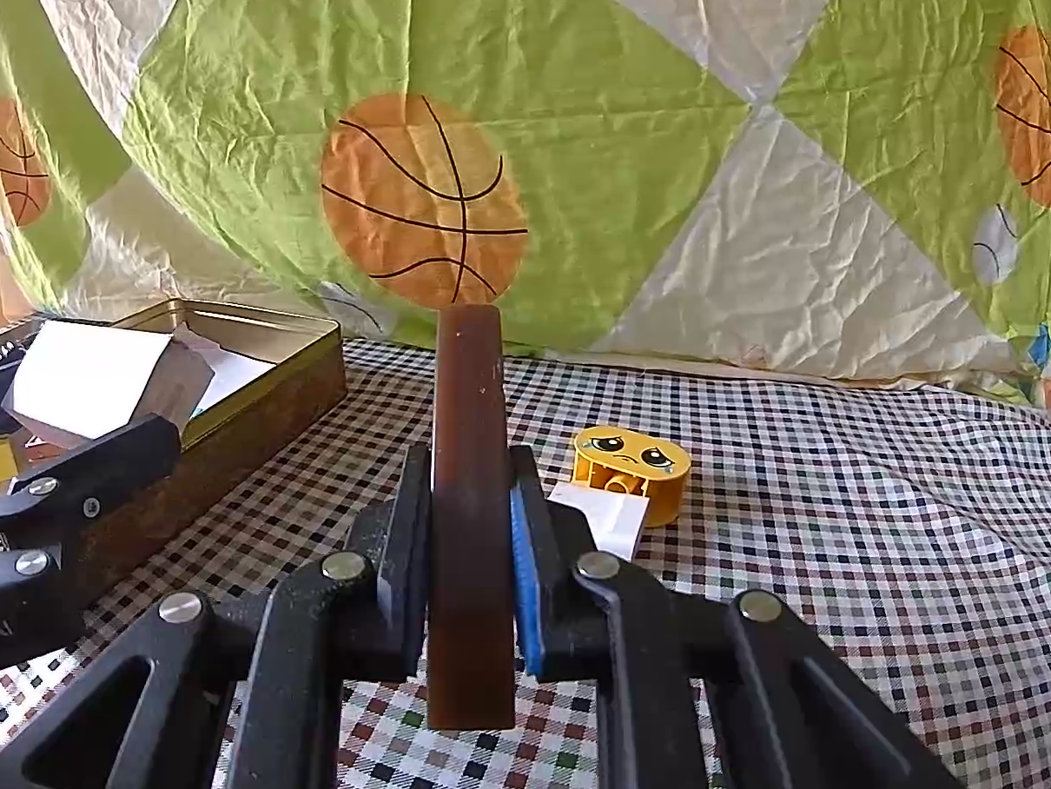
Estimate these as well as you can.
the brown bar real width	1.5 cm
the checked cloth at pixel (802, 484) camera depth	25.9 cm
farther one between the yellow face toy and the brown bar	the yellow face toy
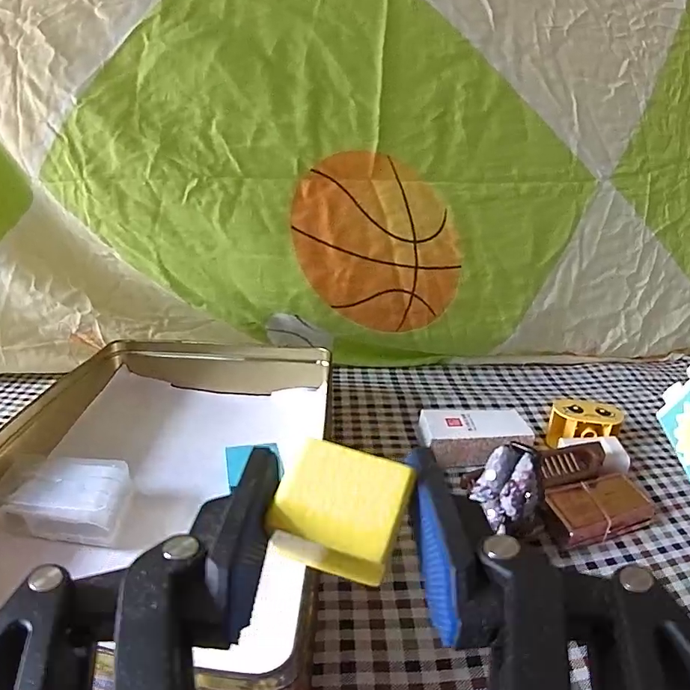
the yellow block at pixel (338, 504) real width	2.8 cm
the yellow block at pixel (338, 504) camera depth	9.8 cm
